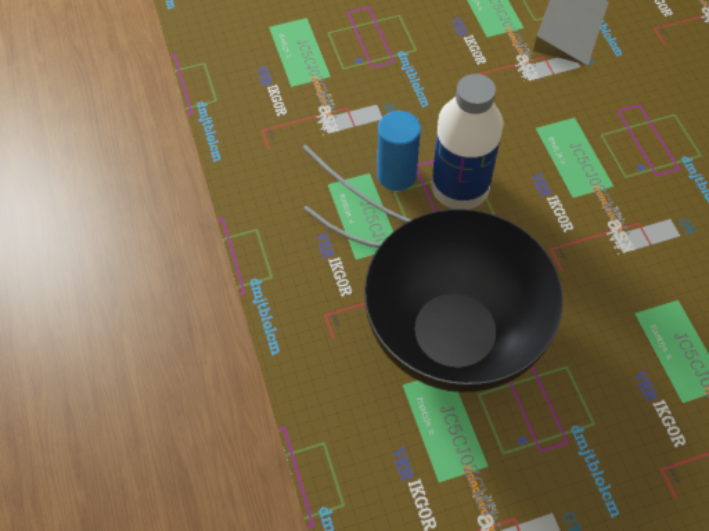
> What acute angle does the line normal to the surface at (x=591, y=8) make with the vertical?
Roughly 21°
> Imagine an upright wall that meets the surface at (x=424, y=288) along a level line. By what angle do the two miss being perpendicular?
Roughly 38°
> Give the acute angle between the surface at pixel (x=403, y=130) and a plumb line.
Roughly 90°
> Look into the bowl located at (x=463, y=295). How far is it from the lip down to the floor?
Roughly 6.8 centimeters
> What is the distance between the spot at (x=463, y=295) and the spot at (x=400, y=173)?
Roughly 12.2 centimeters
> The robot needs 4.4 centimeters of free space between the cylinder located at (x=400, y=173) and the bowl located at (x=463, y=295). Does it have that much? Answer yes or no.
Yes
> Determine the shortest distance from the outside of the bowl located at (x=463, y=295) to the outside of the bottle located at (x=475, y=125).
Roughly 4.5 centimeters
